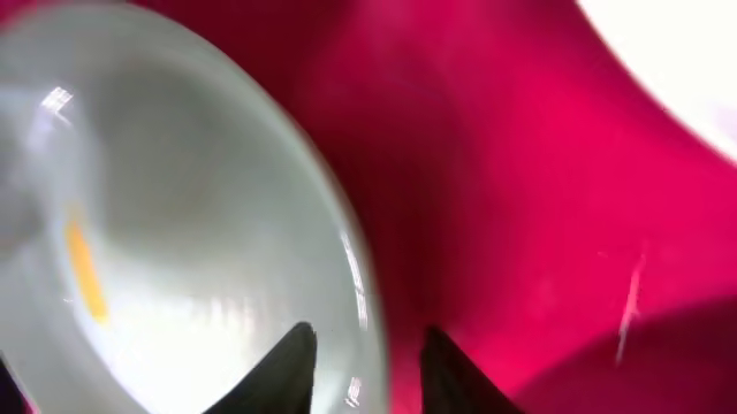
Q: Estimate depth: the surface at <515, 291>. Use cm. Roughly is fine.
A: 10 centimetres.
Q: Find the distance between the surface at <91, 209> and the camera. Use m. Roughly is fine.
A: 0.14 metres.
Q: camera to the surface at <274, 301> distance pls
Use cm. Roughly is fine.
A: 12 centimetres.
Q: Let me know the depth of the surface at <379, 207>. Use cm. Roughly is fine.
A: 10 centimetres.
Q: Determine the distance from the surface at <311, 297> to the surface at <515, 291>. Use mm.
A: 58 millimetres.
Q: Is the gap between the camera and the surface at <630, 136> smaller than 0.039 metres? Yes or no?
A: No.
